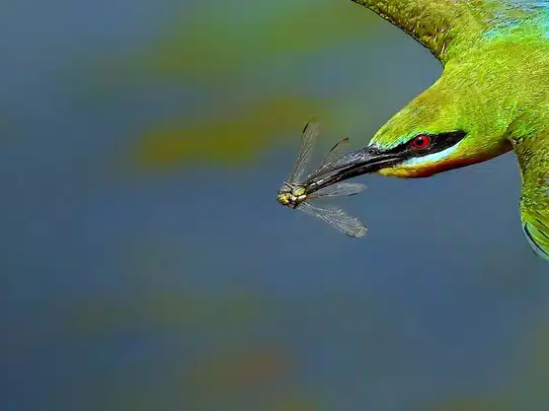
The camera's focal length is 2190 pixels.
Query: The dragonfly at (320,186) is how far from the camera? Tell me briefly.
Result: Maybe 0.529 meters.
